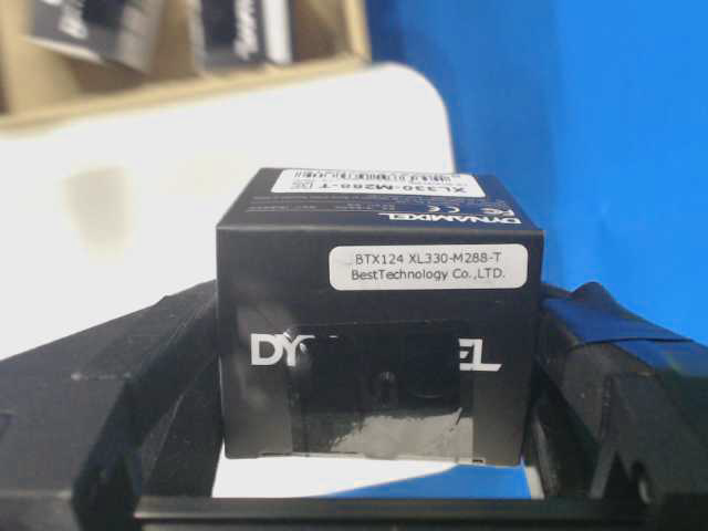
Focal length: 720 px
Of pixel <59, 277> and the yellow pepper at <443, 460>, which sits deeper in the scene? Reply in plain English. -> I'd need a view that shows the yellow pepper, and this one doesn't.
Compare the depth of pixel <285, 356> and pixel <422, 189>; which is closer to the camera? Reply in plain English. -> Out of pixel <285, 356> and pixel <422, 189>, closest to the camera is pixel <285, 356>.
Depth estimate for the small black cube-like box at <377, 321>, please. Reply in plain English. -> From the viewpoint of this photo, the small black cube-like box at <377, 321> is 125 mm away.
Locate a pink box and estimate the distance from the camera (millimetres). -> I don't see a pink box.
